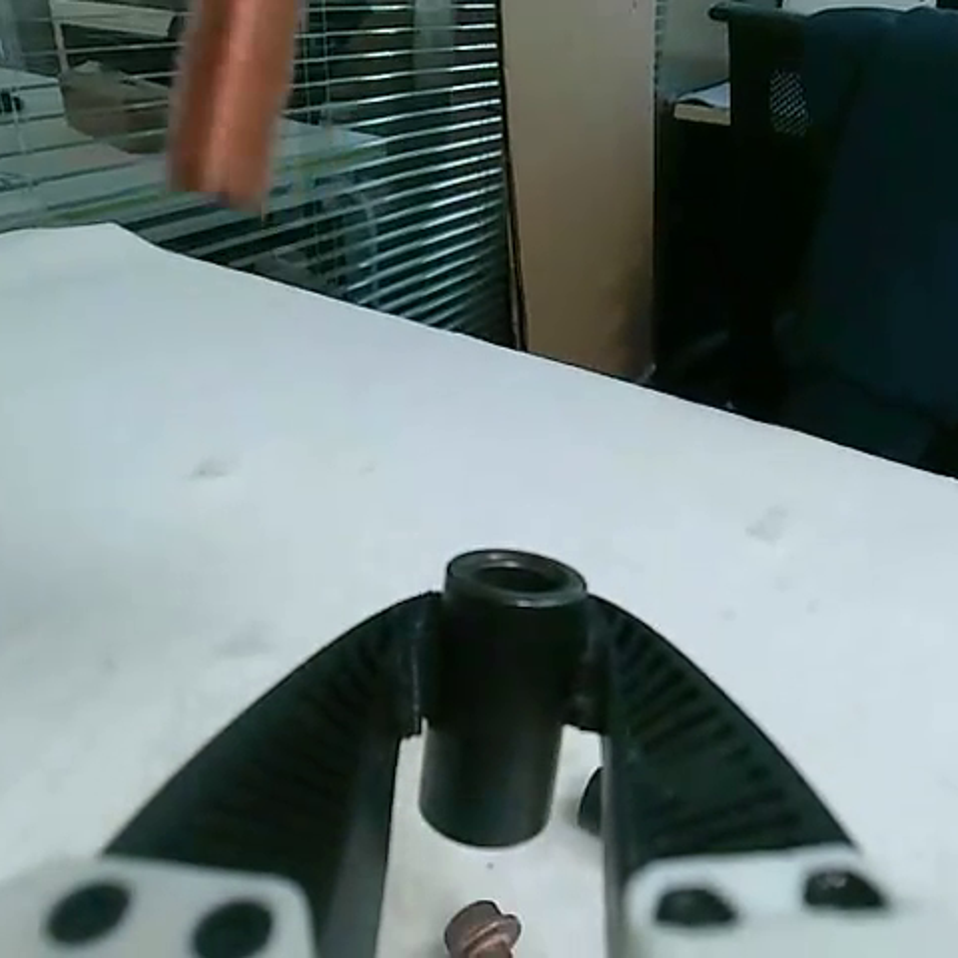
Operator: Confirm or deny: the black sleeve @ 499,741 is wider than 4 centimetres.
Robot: No
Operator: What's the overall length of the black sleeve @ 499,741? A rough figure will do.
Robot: Around 4 centimetres
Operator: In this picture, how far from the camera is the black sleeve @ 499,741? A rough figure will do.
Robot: Around 12 centimetres
